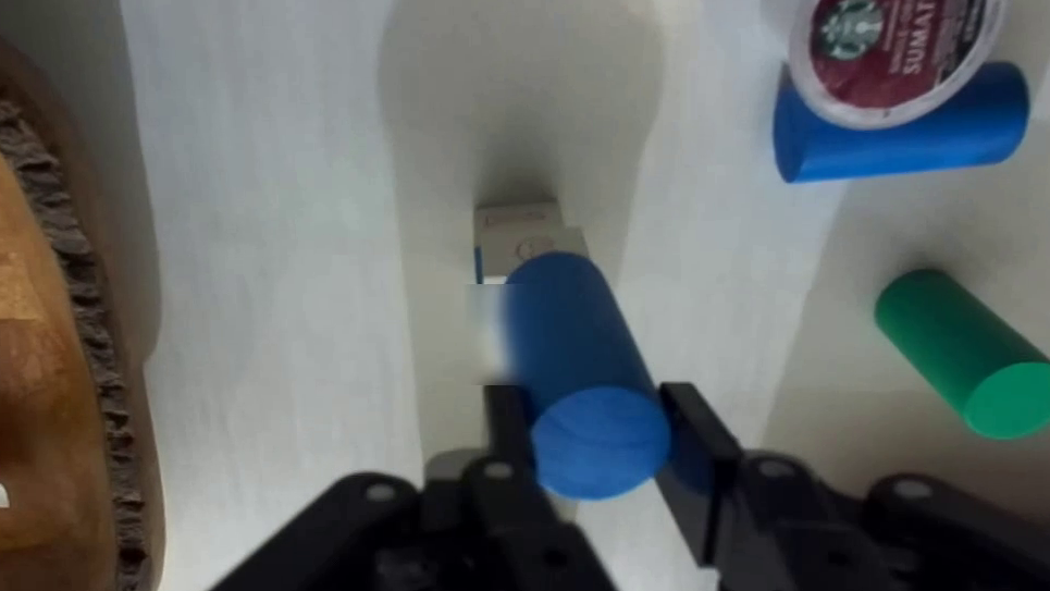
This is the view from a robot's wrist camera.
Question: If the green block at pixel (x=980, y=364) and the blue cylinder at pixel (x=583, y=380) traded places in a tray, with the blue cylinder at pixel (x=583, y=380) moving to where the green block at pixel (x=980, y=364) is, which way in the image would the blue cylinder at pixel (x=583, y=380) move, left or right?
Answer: Right.

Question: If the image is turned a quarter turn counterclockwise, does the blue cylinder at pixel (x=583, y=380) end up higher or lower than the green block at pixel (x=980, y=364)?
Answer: Lower.

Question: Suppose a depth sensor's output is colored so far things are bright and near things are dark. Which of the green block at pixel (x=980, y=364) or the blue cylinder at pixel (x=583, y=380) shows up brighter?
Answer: The green block.

